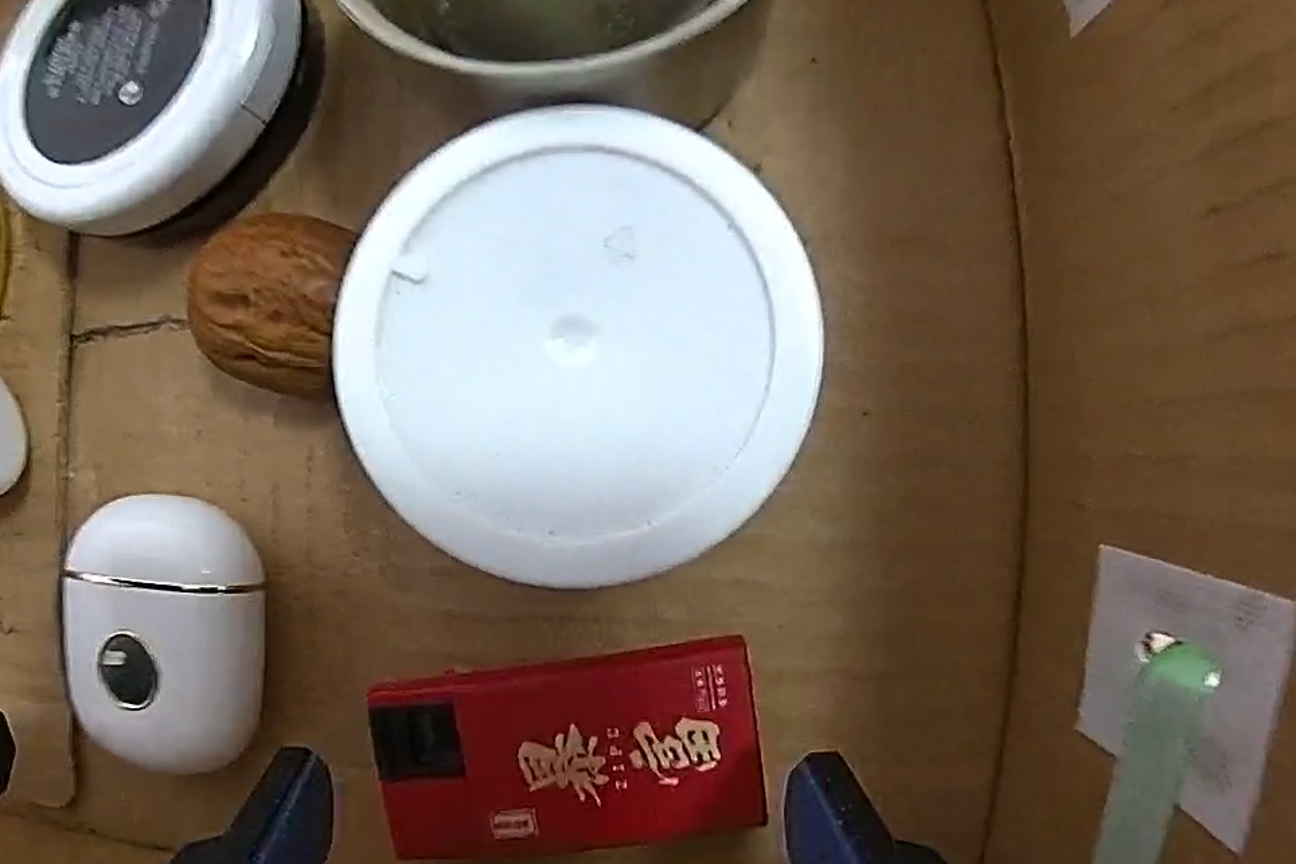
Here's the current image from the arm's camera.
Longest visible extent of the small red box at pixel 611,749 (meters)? About 0.068 meters, I think.
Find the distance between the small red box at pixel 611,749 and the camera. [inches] Maybe 5.4 inches.
